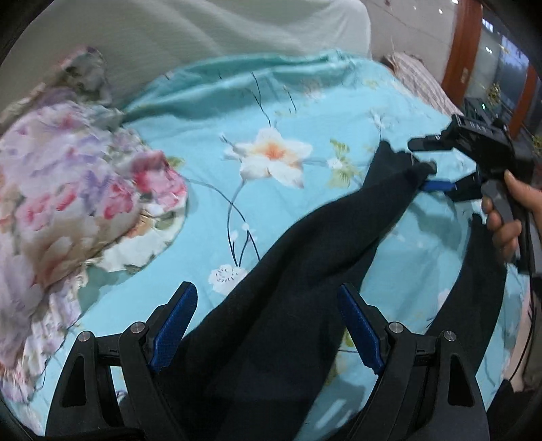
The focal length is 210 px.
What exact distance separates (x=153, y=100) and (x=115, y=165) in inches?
4.84

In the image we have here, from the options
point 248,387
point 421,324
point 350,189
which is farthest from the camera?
point 350,189

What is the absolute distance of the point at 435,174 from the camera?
22.6cm

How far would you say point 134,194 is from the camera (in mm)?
197

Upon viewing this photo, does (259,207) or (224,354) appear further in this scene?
(259,207)

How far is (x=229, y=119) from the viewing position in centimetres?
28.9

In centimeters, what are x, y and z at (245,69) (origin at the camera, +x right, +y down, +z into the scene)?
(-3.8, -28.5, 29.5)

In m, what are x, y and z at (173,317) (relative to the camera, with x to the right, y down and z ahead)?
(-0.041, 0.040, 0.080)

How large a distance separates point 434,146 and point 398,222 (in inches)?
4.05

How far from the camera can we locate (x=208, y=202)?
218 millimetres

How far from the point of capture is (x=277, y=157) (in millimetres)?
262

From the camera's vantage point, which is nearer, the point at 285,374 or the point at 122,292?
the point at 285,374

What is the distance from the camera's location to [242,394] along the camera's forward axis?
0.390 feet

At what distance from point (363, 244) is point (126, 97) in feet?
1.20

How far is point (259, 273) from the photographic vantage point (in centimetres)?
15.4

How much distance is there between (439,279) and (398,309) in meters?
0.07

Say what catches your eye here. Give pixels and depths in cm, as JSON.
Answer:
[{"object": "bed", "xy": [210, 112], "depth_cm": 27.7}]

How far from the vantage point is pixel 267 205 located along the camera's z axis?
0.22 metres
